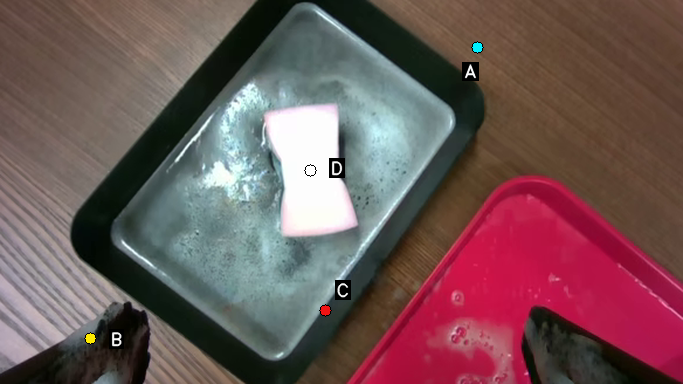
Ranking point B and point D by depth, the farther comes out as point D.
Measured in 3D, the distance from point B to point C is 22.8 centimetres.
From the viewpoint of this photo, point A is 33.3 centimetres away.
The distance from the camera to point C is 29.0 centimetres.
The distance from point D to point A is 18.9 centimetres.
